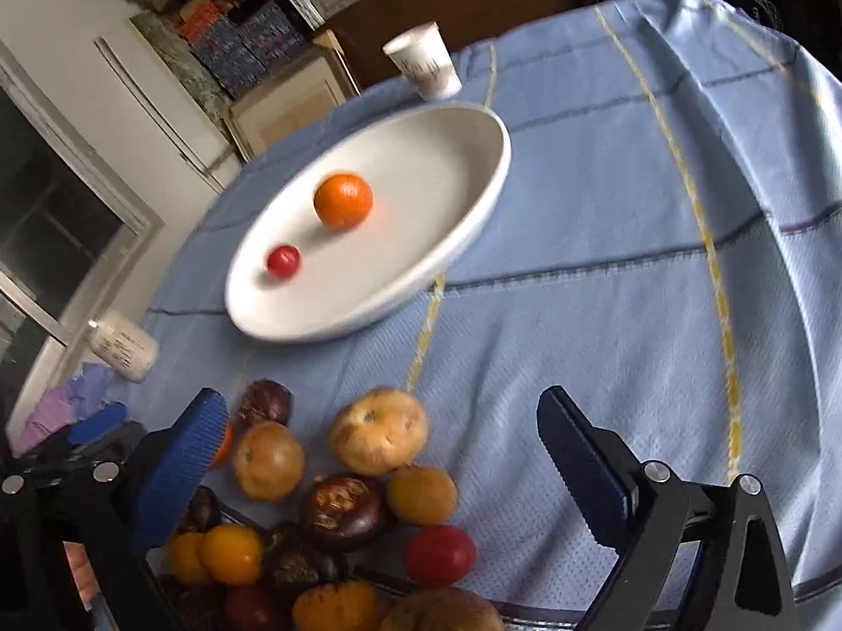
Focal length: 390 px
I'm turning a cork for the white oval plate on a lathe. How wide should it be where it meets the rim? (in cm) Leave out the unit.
24.7
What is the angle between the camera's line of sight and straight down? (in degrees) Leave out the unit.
46
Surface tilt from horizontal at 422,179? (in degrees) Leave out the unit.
3
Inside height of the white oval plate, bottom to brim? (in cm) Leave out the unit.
3.4
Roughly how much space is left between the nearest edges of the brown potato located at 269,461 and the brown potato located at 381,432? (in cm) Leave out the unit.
2.9
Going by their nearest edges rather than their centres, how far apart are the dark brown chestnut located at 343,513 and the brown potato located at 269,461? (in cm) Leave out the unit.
3.0
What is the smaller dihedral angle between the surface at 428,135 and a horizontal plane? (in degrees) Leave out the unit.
34
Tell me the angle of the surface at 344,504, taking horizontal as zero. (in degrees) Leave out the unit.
29
